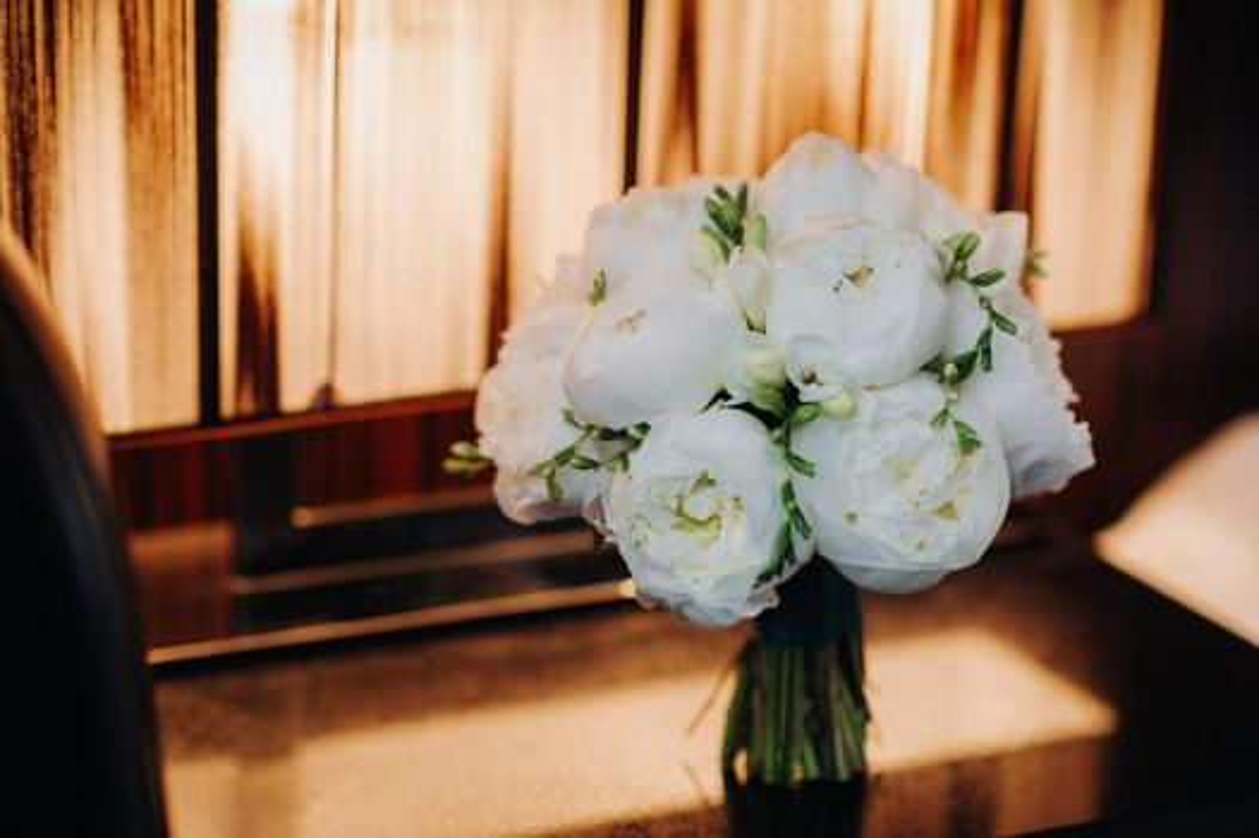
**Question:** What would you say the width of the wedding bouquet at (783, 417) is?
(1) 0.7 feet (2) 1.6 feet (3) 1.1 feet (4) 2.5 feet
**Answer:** (1) 0.7 feet

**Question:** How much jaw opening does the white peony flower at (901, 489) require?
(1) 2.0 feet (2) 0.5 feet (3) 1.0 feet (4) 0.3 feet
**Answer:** (4) 0.3 feet

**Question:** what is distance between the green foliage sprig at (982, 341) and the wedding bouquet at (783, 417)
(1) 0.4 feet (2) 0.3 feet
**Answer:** (2) 0.3 feet

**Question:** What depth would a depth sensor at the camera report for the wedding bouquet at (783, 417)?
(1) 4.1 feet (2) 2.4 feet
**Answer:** (1) 4.1 feet

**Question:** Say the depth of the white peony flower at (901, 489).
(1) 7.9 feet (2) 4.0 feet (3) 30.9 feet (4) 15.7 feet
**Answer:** (2) 4.0 feet

